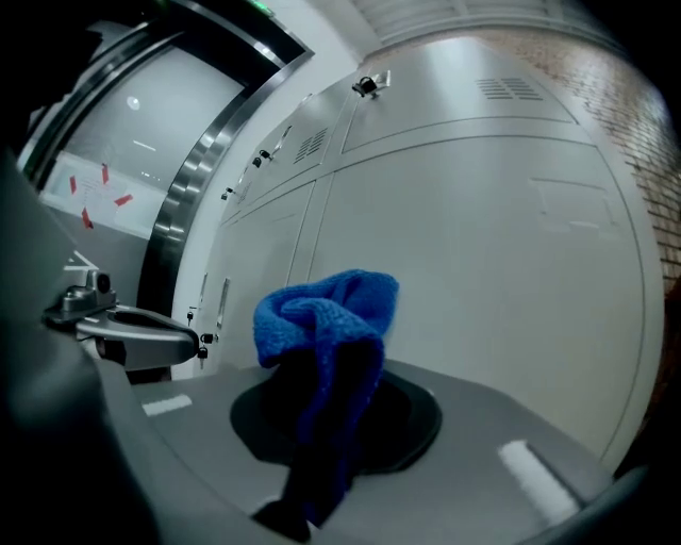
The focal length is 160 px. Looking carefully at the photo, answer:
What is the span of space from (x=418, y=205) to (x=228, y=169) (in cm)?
85.0

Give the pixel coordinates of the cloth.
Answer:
(326, 314)

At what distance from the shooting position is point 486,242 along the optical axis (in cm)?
7.4

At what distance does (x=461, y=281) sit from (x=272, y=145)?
0.600 meters

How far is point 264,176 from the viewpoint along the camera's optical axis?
33.9 centimetres

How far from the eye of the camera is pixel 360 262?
0.402 ft

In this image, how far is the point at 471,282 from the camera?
0.249ft

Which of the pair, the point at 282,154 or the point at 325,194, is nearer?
the point at 325,194

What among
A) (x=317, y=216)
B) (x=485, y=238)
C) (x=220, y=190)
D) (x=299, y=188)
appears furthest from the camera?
(x=220, y=190)

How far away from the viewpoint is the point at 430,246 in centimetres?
9.5

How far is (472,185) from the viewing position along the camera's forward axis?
0.084 m

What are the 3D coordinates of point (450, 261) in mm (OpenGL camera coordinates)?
(65, 7, -85)

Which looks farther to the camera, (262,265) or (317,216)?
(262,265)

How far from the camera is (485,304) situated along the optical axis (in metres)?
0.069

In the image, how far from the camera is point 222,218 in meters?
0.531

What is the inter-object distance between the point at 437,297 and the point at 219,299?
0.405 metres

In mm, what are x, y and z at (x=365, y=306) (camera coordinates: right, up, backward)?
(15, -21, -98)

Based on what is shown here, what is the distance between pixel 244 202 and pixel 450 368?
20.02 inches
